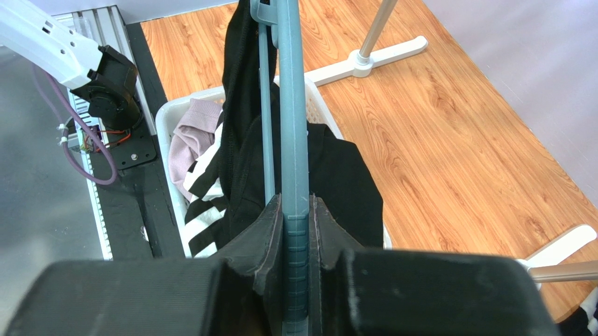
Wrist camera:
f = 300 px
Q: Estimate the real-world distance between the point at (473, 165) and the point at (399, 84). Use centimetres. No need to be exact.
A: 24
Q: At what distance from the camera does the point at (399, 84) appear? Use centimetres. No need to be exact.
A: 68
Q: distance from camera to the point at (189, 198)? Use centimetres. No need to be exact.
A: 39
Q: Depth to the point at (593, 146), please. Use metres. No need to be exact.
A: 0.57
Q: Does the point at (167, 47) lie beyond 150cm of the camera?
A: Nope
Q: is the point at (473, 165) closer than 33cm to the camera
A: Nope
